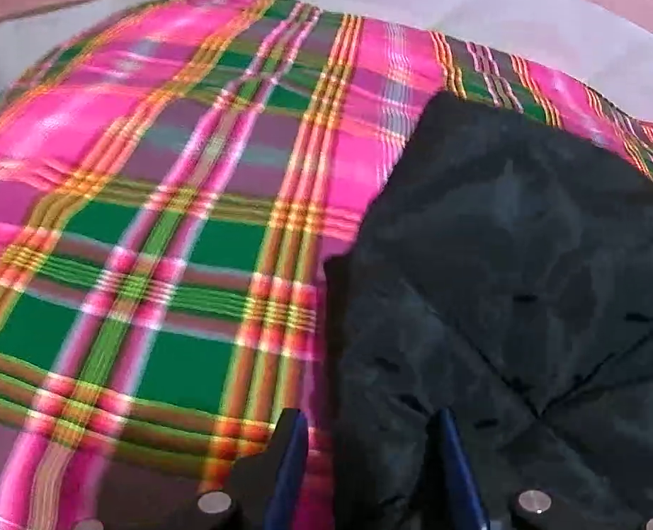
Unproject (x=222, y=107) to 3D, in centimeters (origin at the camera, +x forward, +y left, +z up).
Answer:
(32.6, 8.5, 12.7)

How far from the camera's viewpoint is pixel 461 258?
148mm

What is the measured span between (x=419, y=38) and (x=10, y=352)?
0.611 meters

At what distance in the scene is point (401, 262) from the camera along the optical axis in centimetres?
14.6

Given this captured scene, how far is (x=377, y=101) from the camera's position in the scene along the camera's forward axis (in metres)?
0.391

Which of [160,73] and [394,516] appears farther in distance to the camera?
[160,73]

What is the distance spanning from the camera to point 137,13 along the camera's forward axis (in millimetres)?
488

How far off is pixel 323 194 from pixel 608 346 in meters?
0.185

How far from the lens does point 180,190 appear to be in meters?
0.247

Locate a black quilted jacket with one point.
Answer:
(589, 315)

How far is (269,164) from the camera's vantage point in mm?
284

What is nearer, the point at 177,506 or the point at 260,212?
the point at 177,506

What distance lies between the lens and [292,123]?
1.079 feet

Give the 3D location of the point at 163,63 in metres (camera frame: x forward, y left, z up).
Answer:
(0.378, 0.164, 0.201)

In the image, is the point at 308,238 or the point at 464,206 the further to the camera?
the point at 308,238

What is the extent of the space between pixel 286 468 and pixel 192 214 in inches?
6.93

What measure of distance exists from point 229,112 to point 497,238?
24.7cm

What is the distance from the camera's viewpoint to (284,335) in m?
0.185
